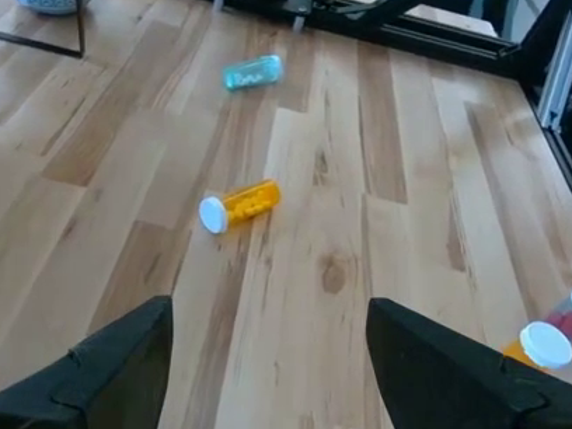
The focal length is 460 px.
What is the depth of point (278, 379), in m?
0.281
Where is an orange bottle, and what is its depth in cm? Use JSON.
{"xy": [251, 201], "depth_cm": 35.4}
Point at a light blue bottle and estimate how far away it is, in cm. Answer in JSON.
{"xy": [254, 73], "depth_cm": 47.8}
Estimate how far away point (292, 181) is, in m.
0.401
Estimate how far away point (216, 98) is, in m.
0.460
